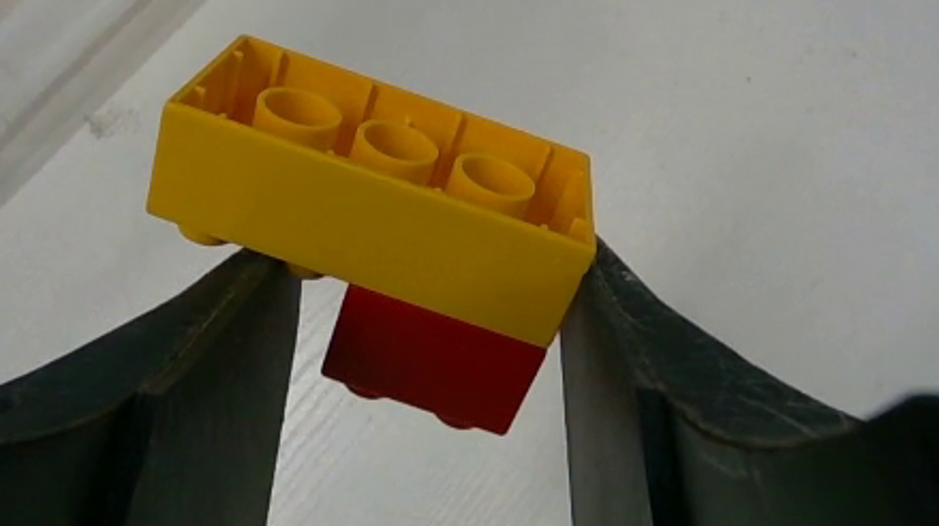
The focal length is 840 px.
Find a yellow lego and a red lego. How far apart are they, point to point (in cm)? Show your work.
Yellow lego: at (324, 167), depth: about 11.4 cm
Red lego: at (396, 349), depth: about 12.9 cm
Difference in the image plane: about 3.0 cm
Depth difference = 12.9 - 11.4 = 1.5 cm
Straight-line distance = sqrt(difference in the image plane^2 + depth difference^2) = sqrt(3.0^2 + 1.5^2) = 3.4 cm
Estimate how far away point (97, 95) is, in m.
0.348
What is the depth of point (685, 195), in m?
0.317
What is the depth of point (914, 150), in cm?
31.6
